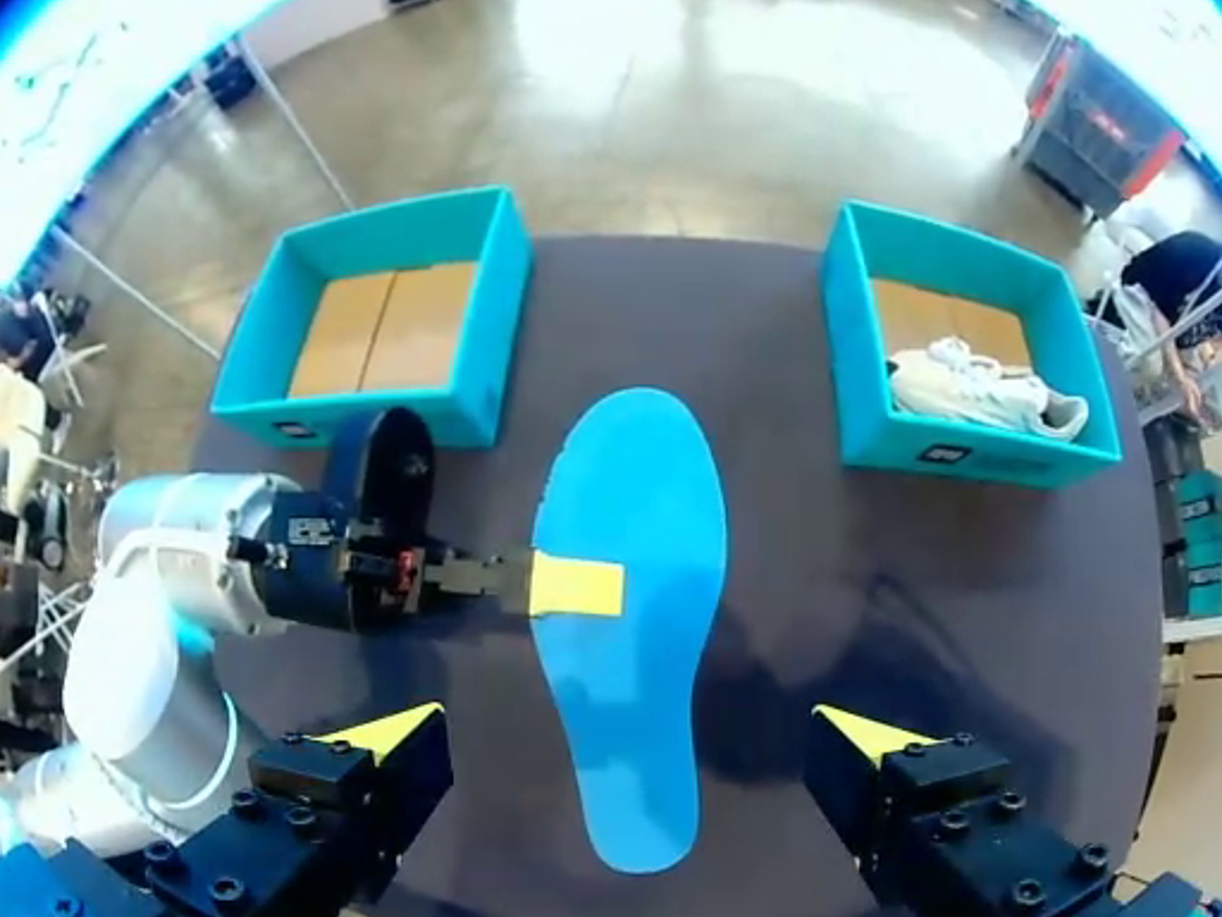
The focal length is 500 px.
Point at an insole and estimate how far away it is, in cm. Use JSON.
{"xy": [631, 495], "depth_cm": 22.8}
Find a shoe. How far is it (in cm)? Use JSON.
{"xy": [943, 380], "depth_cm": 48.3}
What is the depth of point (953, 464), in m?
0.496
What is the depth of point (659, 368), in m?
0.582
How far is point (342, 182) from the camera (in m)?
1.784
